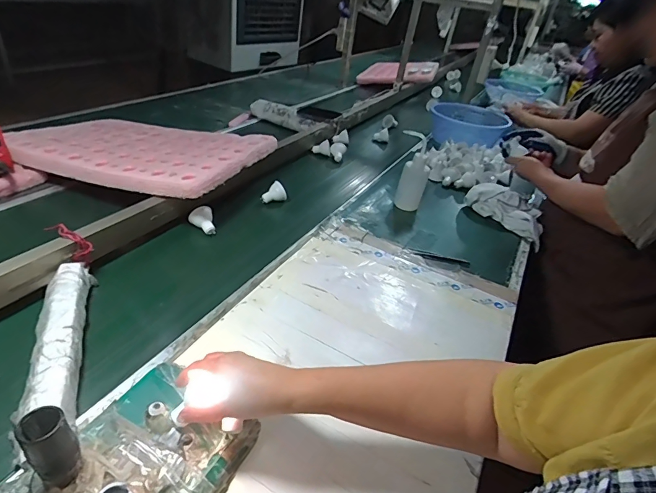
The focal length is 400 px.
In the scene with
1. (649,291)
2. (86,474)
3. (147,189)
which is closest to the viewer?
(86,474)

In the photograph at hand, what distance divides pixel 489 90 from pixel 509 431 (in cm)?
201.9

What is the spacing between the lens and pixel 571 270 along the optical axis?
35.92 inches

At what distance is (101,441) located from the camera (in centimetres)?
39.7

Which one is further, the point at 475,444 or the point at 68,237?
the point at 68,237

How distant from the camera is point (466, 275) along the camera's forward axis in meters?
0.798

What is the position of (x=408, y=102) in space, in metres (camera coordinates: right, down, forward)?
(0.452, -0.810, 2.311)

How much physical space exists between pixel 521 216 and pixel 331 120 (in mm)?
675

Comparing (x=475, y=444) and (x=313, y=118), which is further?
(x=313, y=118)

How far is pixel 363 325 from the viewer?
63.6 cm

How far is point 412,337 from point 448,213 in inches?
19.74

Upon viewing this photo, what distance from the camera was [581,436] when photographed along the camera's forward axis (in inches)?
11.01

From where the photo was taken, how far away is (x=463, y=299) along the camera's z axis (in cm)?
73.3

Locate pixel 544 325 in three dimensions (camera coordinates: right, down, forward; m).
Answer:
(0.504, 0.184, 0.947)

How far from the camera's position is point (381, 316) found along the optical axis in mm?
663

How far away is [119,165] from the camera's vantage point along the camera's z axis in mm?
802

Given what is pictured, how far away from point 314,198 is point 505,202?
1.537ft

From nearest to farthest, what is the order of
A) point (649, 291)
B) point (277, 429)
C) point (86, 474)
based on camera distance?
point (86, 474) → point (277, 429) → point (649, 291)

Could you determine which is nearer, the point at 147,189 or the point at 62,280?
the point at 62,280

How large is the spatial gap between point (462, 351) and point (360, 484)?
276 millimetres

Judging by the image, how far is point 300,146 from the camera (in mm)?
1256

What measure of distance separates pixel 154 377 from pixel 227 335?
120mm

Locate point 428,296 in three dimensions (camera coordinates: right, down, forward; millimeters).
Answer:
(180, 90, 721)
